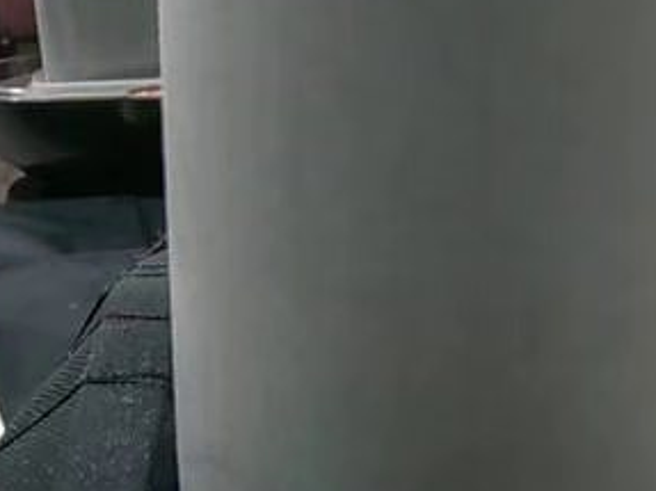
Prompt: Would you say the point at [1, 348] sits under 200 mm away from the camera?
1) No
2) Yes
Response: 1

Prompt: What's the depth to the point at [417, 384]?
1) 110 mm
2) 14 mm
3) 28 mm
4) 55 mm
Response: 4

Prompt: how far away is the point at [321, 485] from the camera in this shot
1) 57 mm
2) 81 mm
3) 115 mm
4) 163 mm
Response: 1

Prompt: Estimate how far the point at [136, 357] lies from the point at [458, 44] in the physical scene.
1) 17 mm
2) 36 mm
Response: 2

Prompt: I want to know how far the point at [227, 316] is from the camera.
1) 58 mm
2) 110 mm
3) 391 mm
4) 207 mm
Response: 1

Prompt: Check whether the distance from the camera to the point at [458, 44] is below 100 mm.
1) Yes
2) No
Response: 1

